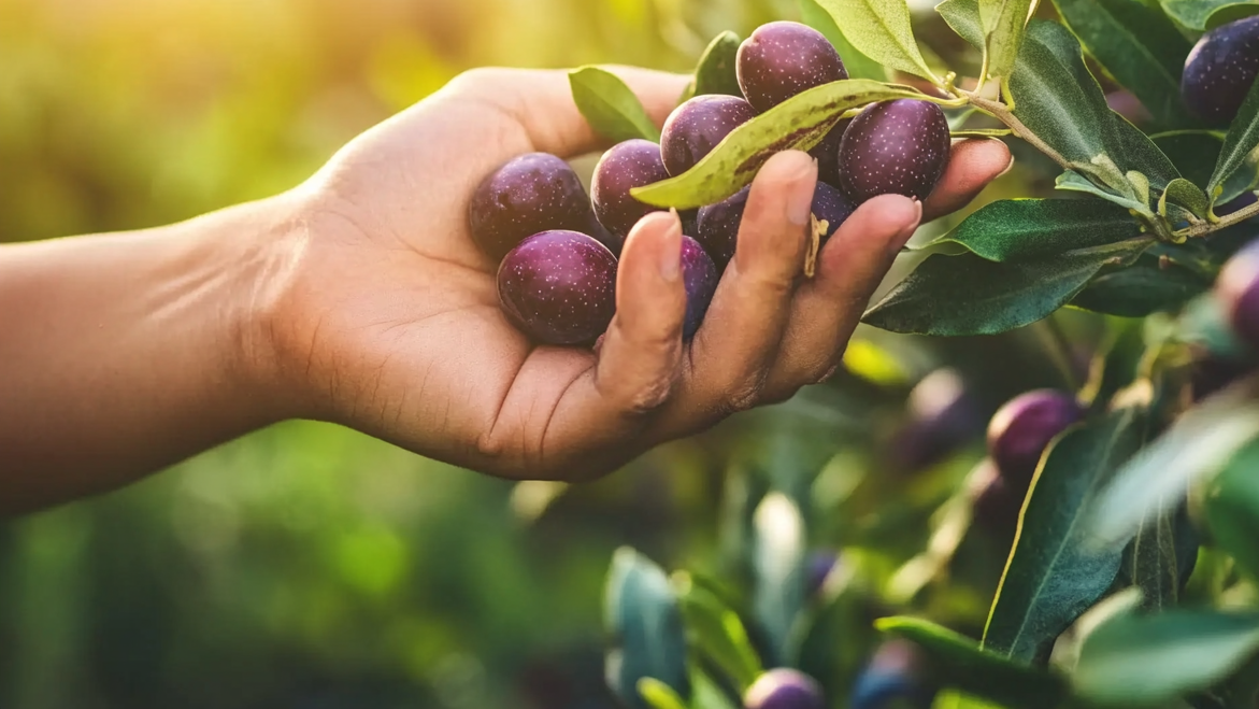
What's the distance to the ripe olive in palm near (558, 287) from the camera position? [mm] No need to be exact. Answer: 377 mm.
